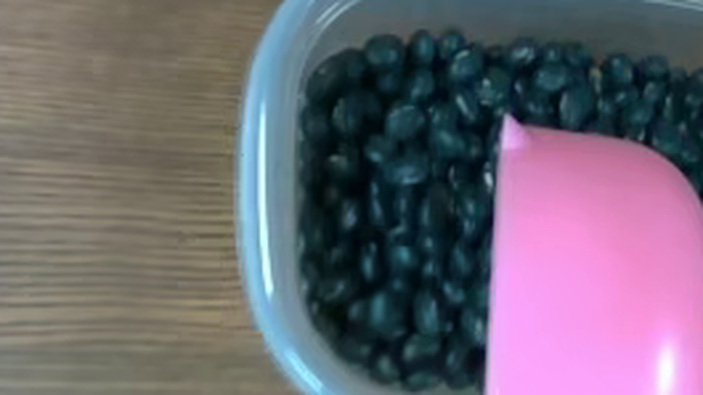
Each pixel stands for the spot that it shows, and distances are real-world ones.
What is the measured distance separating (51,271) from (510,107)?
13.4 centimetres

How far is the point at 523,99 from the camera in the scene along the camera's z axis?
227 mm

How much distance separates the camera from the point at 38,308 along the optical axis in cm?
25.2

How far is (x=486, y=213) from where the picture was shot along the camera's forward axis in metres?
0.205

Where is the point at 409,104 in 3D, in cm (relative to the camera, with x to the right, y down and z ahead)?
(1.5, -2.3, 21.8)

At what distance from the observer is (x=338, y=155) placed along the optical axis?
212 millimetres

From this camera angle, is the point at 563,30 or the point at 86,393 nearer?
the point at 563,30

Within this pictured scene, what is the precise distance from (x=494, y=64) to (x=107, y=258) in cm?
12.1

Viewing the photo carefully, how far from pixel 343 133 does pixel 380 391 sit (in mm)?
64

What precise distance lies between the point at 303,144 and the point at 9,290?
0.097 m

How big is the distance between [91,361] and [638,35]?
176mm

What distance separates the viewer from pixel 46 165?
25.7cm

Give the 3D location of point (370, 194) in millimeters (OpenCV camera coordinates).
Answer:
(5, 0, 211)

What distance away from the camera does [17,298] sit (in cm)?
25.2

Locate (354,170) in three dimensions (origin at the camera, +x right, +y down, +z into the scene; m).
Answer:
(0.002, -0.006, 0.210)

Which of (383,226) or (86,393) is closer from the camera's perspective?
(383,226)

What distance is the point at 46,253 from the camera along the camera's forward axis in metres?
0.255

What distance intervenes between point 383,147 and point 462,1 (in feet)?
0.133

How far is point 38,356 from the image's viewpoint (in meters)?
0.251

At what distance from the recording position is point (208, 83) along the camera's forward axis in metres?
0.265
